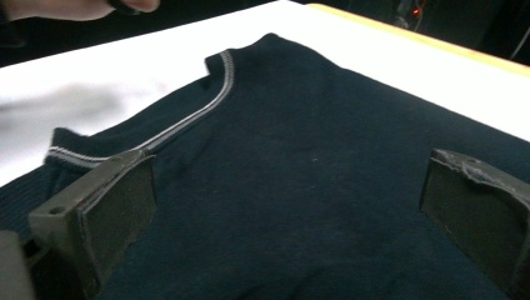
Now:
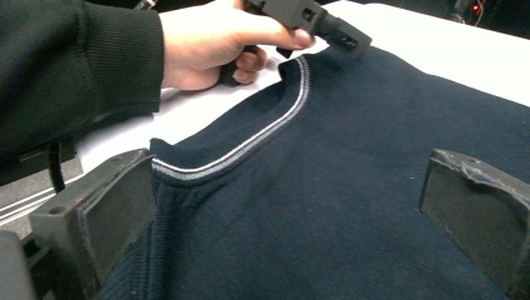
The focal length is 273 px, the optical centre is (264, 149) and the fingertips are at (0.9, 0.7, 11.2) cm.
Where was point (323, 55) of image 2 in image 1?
[247, 50]
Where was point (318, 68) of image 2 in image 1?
[242, 62]
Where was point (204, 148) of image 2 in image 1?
[117, 138]
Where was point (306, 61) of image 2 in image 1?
[231, 55]
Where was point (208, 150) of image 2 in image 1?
[121, 140]
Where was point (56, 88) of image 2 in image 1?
out of view
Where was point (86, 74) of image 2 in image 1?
out of view
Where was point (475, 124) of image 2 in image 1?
[376, 112]
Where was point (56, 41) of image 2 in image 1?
out of view
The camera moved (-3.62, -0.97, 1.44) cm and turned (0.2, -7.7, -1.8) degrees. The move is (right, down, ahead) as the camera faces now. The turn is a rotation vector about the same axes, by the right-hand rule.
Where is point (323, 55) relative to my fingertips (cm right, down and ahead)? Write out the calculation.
Same point in image 1: (247, 50)
Lens distortion: small
Without the rotation = (247, 50) rotated by (-0.2, 7.7, 1.8) degrees = (287, 51)
Disparity in x = 287 - 323 = -36 px
Pixels from centre = 287 - 264 = 23 px
Depth = (focal length * move right - pixels from centre * move ahead) / disparity = (273 * (-3.62) - 23 * 1.44) / (-36) = (-988.26 - 33.12) / (-36) = -1021.38 / (-36) = 28.4 cm
Right of the camera = (x - centre x) * depth / focal length = (323 - 264) * 28.4 / 273 = 6.1 cm
Down from the camera = (y - centre y) * depth / focal length = (55 - 149) * 28.4 / 273 = -9.8 cm
Offset = (right, down, depth) - fingertips = (6.1, -9.8, 28.4) - (0.9, 0.7, 11.2) = (5.2, -10.5, 17.2) cm
If I closed now, would that point be between the fingertips? no
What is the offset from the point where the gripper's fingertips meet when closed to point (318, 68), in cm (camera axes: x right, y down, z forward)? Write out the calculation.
Same point in image 1: (242, 62)
Lens distortion: small
Without the rotation = (242, 62) rotated by (-0.2, 7.7, 1.8) degrees = (281, 63)
Disparity in x = 281 - 318 = -37 px
Pixels from centre = 281 - 264 = 17 px
Depth = (focal length * move right - pixels from centre * move ahead) / disparity = (273 * (-3.62) - 17 * 1.44) / (-37) = (-988.26 - 24.48) / (-37) = -1012.74 / (-37) = 27.4 cm
Right of the camera = (x - centre x) * depth / focal length = (318 - 264) * 27.4 / 273 = 5.4 cm
Down from the camera = (y - centre y) * depth / focal length = (68 - 149) * 27.4 / 273 = -8.1 cm
Offset = (right, down, depth) - fingertips = (5.4, -8.1, 27.4) - (0.9, 0.7, 11.2) = (4.5, -8.8, 16.2) cm
If I closed now, would that point be between the fingertips? no
